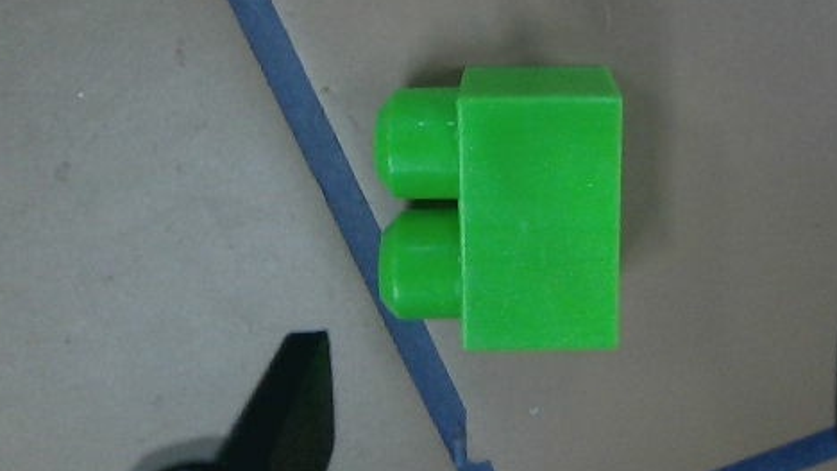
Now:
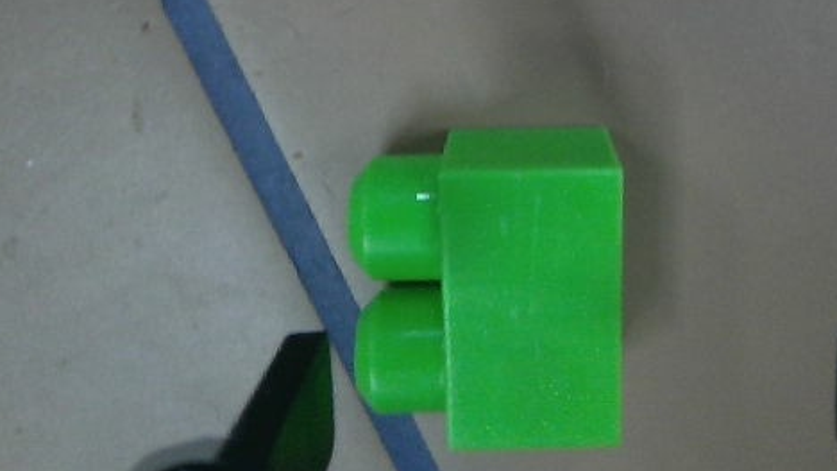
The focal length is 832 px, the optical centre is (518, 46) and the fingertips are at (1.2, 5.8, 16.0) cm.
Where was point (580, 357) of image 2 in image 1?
[582, 268]
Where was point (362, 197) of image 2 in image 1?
[386, 124]
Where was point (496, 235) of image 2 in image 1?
[507, 159]
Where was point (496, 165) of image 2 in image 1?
[508, 96]
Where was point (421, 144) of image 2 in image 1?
[439, 78]
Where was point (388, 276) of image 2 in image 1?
[410, 195]
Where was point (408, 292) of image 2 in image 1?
[427, 212]
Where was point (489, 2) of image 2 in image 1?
out of view
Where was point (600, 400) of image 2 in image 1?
[599, 307]
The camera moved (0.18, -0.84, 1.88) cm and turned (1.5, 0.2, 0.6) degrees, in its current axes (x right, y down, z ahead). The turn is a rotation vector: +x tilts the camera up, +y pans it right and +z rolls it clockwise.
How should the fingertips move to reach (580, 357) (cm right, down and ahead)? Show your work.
Same point in image 1: (582, 268)
Lens distortion: small
Without the rotation = (582, 268) rotated by (-1.5, -0.2, -0.6) degrees = (582, 291)
Parallax in y = 291 - 357 = -66 px
Pixels from centre = 291 - 46 = 245 px
Depth = (focal length · move down - pixels from centre · move ahead) / parallax = (832 · (-0.84) - 245 · 1.88) / (-66) = (-698.88 - 460.6) / (-66) = -1159.48 / (-66) = 17.6 cm
Right of the camera = (x - centre x) · depth / focal length = (580 - 518) · 17.6 / 832 = 1.3 cm
Down from the camera = (y - centre y) · depth / focal length = (357 - 46) · 17.6 / 832 = 6.6 cm
Offset = (right, down, depth) - fingertips = (1.3, 6.6, 17.6) - (1.2, 5.8, 16.0) = (0.1, 0.8, 1.6) cm
If I closed now, would that point be between the fingertips? maybe
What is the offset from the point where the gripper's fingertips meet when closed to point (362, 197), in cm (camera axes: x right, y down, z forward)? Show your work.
Same point in image 1: (386, 124)
Lens distortion: small
Without the rotation = (386, 124) rotated by (-1.5, -0.2, -0.6) degrees = (384, 147)
Parallax in y = 147 - 197 = -50 px
Pixels from centre = 147 - 46 = 101 px
Depth = (focal length · move down - pixels from centre · move ahead) / parallax = (832 · (-0.84) - 101 · 1.88) / (-50) = (-698.88 - 189.88) / (-50) = -888.76 / (-50) = 17.8 cm
Right of the camera = (x - centre x) · depth / focal length = (362 - 518) · 17.8 / 832 = -3.3 cm
Down from the camera = (y - centre y) · depth / focal length = (197 - 46) · 17.8 / 832 = 3.2 cm
Offset = (right, down, depth) - fingertips = (-3.3, 3.2, 17.8) - (1.2, 5.8, 16.0) = (-4.5, -2.6, 1.8) cm
If I closed now, would that point be between the fingertips? no
